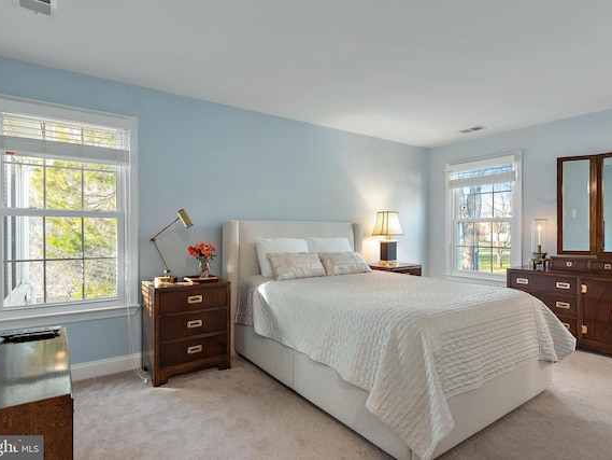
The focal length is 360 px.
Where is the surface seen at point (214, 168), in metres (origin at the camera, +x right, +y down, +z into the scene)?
(-0.90, -0.60, 3.57)

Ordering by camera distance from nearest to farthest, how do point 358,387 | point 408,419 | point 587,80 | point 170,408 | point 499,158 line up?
point 408,419
point 358,387
point 170,408
point 587,80
point 499,158

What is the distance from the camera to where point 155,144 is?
3256mm

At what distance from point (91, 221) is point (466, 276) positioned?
454 cm

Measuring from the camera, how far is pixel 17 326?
2.70 meters

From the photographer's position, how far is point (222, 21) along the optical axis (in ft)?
7.16

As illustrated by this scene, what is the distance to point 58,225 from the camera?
2.92m

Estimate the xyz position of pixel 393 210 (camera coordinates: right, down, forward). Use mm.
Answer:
(1236, -274, 5078)

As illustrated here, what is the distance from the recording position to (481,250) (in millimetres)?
4910

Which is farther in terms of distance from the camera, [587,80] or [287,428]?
[587,80]

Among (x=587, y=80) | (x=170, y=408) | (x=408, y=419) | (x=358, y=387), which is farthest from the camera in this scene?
(x=587, y=80)

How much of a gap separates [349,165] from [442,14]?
2.58 meters

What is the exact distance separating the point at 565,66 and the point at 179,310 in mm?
3525

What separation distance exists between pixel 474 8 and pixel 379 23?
534 mm

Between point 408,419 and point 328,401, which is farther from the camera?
point 328,401

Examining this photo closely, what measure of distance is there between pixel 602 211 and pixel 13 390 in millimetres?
4822

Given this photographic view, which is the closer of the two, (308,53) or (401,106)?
(308,53)

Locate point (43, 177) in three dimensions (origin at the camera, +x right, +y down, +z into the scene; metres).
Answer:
(-2.05, -0.41, 2.86)

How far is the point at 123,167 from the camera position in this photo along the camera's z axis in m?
3.14

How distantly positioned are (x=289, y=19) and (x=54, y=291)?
2.69m

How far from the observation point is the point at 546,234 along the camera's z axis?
417 cm

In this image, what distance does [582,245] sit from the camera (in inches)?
151

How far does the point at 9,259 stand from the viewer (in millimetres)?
2718
